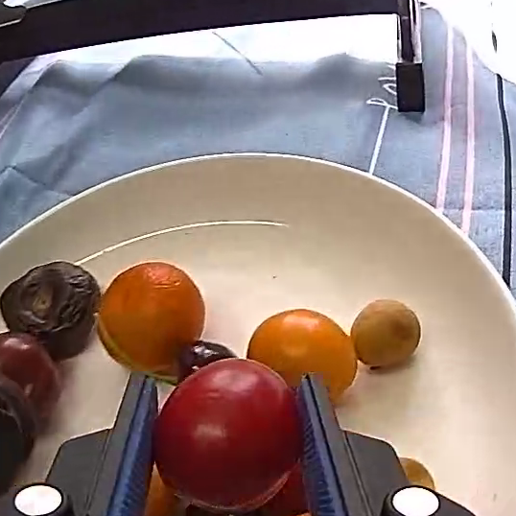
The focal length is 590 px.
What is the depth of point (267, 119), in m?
0.36
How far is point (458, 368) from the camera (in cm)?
19.4
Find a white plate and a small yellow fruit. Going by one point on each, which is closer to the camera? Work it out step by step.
White plate: at (269, 235), depth: about 26.2 cm
Small yellow fruit: at (386, 331), depth: about 20.1 cm
Depths: 20.1 < 26.2
Answer: small yellow fruit
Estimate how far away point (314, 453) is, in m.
0.10
